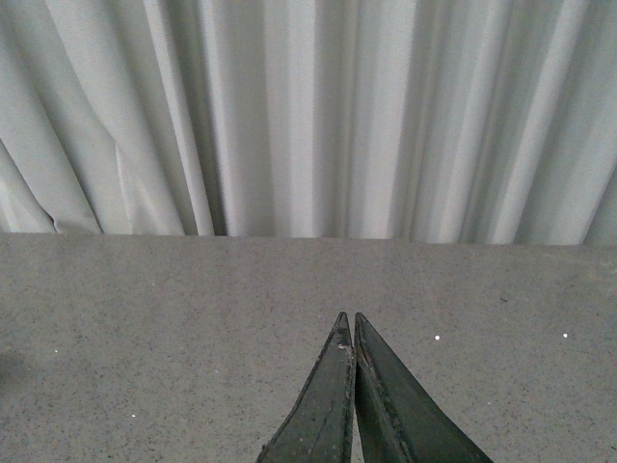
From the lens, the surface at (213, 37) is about 0.529 metres away.
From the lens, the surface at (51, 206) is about 0.657 metres away.
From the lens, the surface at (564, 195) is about 0.658 metres away.
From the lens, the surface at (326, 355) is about 0.080 metres away.
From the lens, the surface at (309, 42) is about 0.537 metres away.
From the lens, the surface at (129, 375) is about 0.428 metres away.
